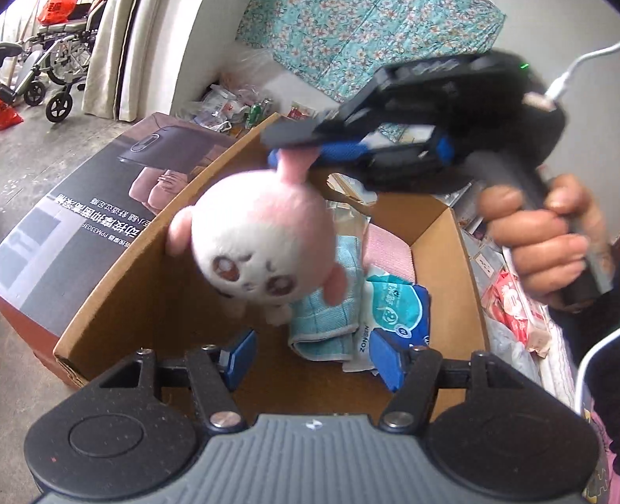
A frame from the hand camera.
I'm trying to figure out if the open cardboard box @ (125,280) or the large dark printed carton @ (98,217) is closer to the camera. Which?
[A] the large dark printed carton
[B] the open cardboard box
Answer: [B] the open cardboard box
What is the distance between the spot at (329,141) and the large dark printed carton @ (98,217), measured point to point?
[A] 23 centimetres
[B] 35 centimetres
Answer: [B] 35 centimetres
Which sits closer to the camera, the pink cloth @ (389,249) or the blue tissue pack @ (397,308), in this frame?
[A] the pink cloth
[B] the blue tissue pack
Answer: [B] the blue tissue pack
